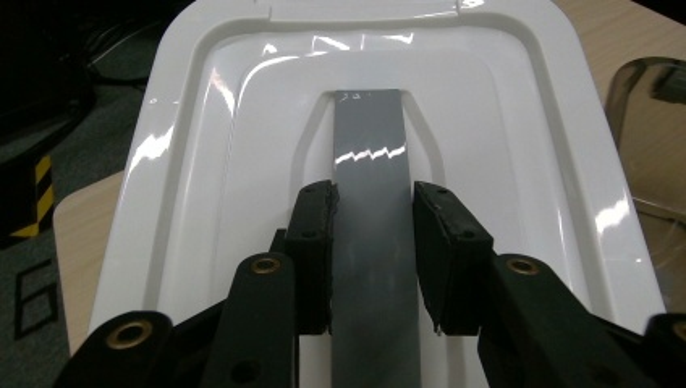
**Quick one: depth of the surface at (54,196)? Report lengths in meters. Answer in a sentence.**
The range from the camera to the surface at (54,196) is 1.183 meters.

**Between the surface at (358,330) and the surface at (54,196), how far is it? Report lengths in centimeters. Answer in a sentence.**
Measured in 3D, the distance from the surface at (54,196) to the surface at (358,330) is 146.9 centimeters.

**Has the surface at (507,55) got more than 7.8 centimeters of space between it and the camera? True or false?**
True.

